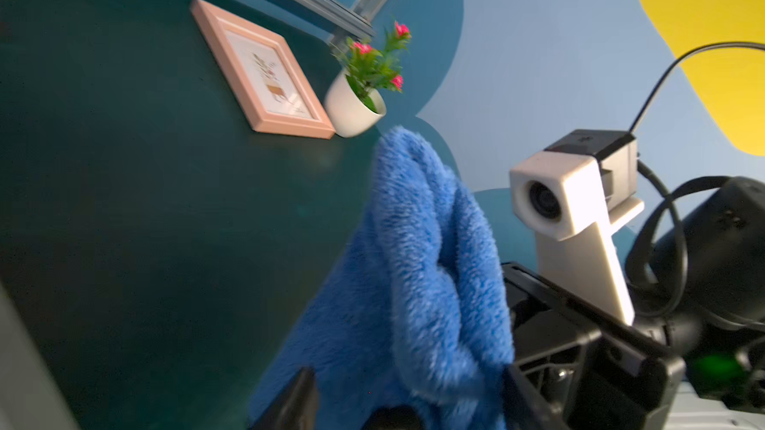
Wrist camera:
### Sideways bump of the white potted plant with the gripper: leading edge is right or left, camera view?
left

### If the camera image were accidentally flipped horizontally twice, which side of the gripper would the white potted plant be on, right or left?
left

